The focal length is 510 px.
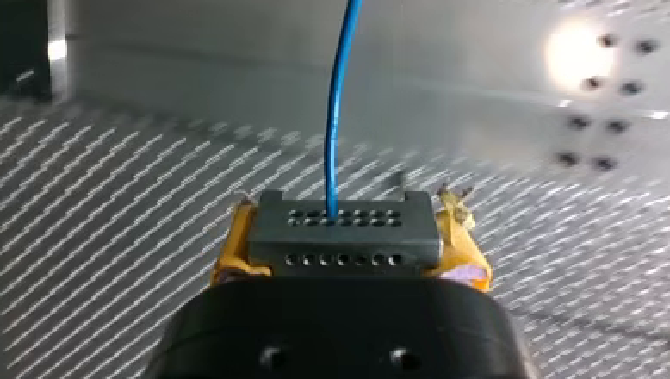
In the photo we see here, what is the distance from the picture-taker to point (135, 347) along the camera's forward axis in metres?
0.51

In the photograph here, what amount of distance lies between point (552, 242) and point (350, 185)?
0.18m

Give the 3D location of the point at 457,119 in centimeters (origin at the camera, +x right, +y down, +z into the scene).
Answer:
(9.8, -5.6, 41.1)

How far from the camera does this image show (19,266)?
1.580 feet

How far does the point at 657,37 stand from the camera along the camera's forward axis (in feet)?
1.24

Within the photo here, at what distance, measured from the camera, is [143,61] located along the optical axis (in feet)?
1.35

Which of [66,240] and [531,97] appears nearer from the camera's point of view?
[531,97]

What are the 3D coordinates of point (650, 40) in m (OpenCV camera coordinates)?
(0.233, -0.110, 0.380)

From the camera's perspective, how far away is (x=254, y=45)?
401 mm

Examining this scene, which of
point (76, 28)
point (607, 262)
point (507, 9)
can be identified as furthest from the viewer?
point (607, 262)

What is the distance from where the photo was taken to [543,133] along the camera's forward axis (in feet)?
1.34

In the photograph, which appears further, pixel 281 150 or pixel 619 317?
pixel 619 317

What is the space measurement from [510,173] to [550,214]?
0.169 ft

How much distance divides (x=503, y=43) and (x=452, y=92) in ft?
0.17

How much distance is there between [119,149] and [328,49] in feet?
0.64

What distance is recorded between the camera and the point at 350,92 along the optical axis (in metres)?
0.41

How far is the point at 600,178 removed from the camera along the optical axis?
1.376 feet

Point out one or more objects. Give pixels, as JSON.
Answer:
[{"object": "blue cable", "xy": [335, 90]}, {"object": "dark grey connector", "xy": [341, 238]}]
